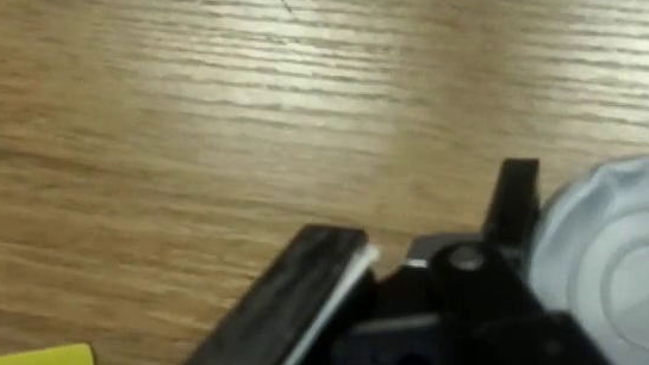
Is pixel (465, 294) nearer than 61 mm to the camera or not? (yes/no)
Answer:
No.
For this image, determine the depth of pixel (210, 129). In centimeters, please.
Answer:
22.8 cm, roughly.
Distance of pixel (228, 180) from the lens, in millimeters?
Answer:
I'd estimate 224 mm.
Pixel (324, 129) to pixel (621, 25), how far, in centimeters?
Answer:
approx 7.9 cm
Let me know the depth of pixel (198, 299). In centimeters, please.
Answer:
Depth: 22.0 cm.
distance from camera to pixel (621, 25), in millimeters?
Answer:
About 207 mm.
